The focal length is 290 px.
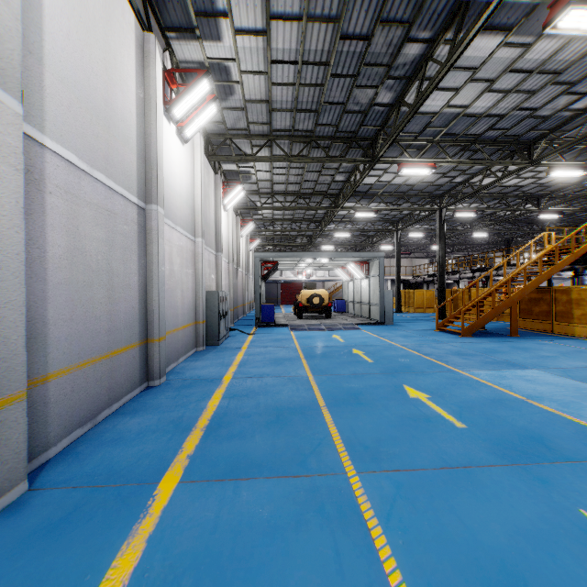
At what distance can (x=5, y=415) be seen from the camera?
2889 mm

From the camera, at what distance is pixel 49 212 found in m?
3.79

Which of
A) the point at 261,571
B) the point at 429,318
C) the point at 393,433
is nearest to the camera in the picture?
the point at 261,571

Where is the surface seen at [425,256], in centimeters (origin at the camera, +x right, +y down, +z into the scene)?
(2370, -669, 5284)

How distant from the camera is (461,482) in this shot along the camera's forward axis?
126 inches

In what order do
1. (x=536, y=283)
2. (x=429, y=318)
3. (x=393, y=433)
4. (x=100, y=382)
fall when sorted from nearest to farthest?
(x=393, y=433) → (x=100, y=382) → (x=536, y=283) → (x=429, y=318)

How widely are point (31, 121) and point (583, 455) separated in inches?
313

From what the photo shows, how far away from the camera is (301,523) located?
2660 mm

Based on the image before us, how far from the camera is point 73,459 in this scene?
3744 millimetres

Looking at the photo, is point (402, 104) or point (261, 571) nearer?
point (261, 571)

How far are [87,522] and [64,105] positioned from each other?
5.11 metres

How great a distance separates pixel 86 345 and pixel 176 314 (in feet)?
13.6

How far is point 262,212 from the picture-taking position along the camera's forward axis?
1016 inches

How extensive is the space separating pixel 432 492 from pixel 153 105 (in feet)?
28.5

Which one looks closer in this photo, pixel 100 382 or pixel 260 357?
pixel 100 382

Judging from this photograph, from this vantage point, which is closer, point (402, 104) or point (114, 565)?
point (114, 565)

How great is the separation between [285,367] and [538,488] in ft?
19.2

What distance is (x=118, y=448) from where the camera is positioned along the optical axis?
400cm

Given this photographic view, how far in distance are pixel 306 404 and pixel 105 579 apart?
3682 mm

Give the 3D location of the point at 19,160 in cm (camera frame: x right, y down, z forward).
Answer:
(-288, -140, 309)

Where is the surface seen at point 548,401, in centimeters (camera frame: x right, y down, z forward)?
(479, 202, 550)

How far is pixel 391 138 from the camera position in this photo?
1147 centimetres

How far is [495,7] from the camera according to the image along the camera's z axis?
242 inches
